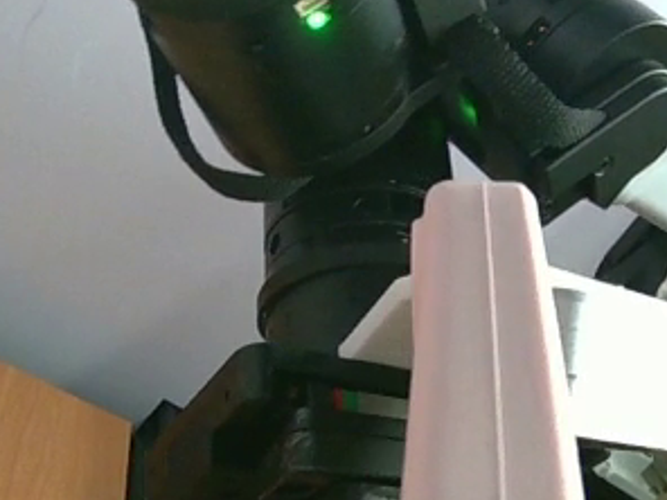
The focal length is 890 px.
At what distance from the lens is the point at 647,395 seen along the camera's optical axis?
142 mm

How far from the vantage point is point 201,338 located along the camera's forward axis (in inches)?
30.01

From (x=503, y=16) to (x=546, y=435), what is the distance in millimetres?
214

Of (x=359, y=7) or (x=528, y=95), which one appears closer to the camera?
(x=359, y=7)

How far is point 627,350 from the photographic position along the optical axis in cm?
14.1

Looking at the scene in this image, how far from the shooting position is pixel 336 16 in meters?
0.195

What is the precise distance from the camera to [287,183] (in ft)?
0.786

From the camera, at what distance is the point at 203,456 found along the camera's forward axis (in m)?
0.196

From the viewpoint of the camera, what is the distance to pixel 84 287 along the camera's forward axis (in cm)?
72.7

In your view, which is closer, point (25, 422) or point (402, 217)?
point (402, 217)

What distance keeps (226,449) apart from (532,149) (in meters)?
0.111

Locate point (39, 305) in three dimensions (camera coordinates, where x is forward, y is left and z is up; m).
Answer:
(0.728, 0.226, -0.044)

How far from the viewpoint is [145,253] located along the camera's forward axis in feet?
2.375

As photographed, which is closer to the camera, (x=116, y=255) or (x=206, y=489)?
(x=206, y=489)

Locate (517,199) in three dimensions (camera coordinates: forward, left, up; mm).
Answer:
(93, -20, 5)

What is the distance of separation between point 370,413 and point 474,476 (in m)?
0.123

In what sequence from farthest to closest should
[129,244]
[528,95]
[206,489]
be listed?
[129,244], [528,95], [206,489]

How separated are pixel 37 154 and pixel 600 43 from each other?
524mm

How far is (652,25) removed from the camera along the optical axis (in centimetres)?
24.4

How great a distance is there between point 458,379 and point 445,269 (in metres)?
0.015

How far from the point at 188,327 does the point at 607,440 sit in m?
0.642

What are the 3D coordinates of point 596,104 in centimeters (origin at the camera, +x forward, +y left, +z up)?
(23.9, -7.2, 4.0)

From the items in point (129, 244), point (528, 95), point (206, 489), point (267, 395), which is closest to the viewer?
point (267, 395)
